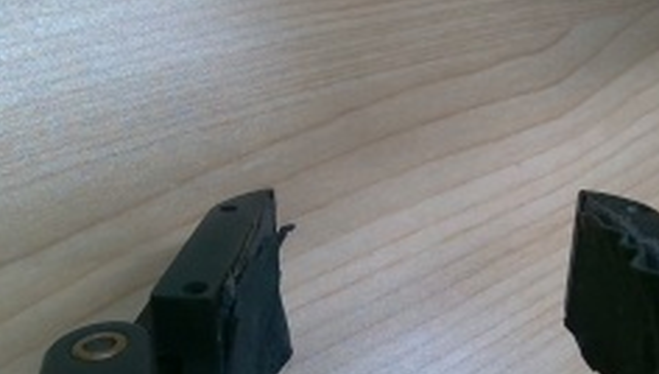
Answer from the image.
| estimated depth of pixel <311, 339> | 13 centimeters |
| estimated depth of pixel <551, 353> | 16 centimeters |
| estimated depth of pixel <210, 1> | 12 centimeters |
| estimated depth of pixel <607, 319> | 9 centimeters |
